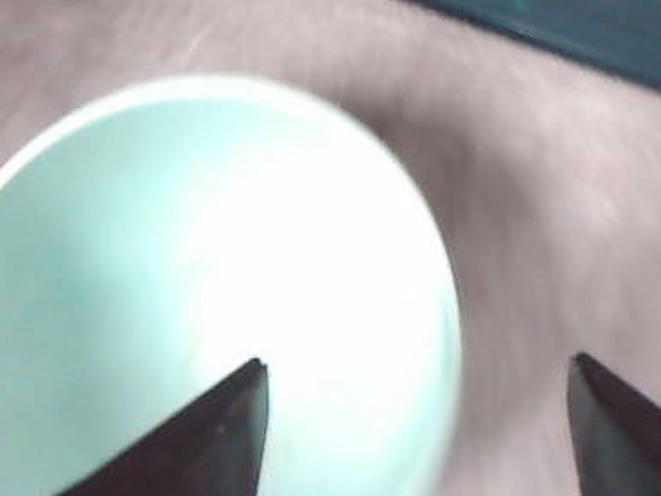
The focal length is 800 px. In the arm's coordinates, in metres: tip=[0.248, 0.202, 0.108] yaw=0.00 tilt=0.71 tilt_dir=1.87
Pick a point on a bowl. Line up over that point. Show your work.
Bowl: pixel (195, 227)
Going straight down, the gripper lands at: (500, 406)
Gap right in the picture ≈ -0.082 m
Gap up in the picture ≈ 0.048 m
Picture right, in the arm's axes = (cos(yaw), sin(yaw)) = (cos(0.00), sin(0.00)) = (1.000, 0.000)
Picture up, in the arm's axes = (-sin(yaw), cos(yaw)) = (0.000, 1.000)
Move = gap right × picture right + gap up × picture up = -0.082 × (1.000, 0.000) + 0.048 × (0.000, 1.000) = (-0.082, 0.048) m
Target = tip + move = (0.248, 0.202) + (-0.082, 0.048) = (0.166, 0.250) m
Distance to move = √((-0.082)² + 0.048²) = 0.095 m
Lined up to begin with (within 0.02 m)? 0.095 ≥ 0.02, so no
